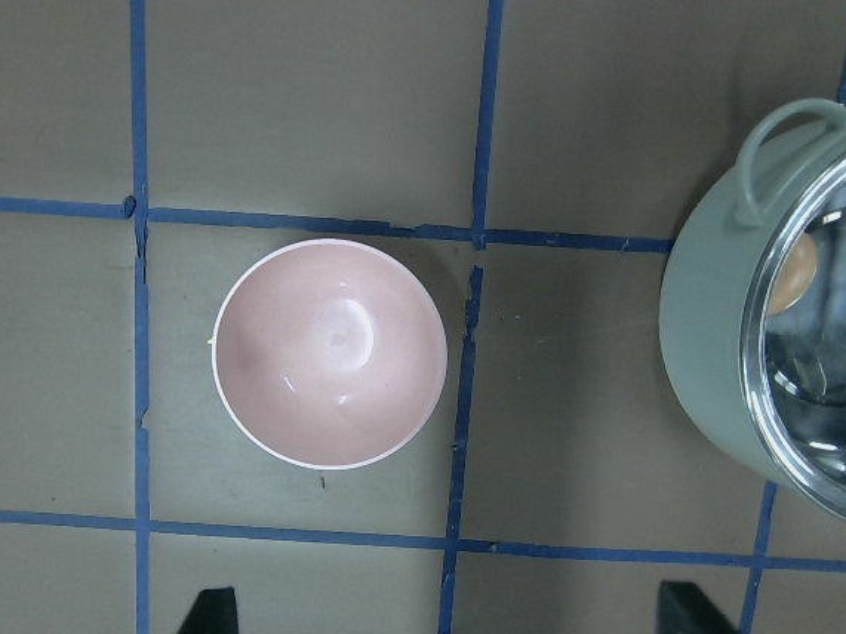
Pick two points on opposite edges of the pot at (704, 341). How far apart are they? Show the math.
Real size ≈ 20.2 cm
Edge pixels: (758, 123), (758, 473)
Size in the image = 473 - 123 = 350 px
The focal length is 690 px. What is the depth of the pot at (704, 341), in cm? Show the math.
Depth = focal length × real size / size in the image = 690 × 20.2 / 350 = 39.8 cm
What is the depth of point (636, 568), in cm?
53.4
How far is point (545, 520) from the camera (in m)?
0.527
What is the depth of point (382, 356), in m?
0.486
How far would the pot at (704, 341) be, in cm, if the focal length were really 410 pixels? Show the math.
Depth = focal length × real size / size in the image = 410 × 20.2 / 350 = 23.7 cm
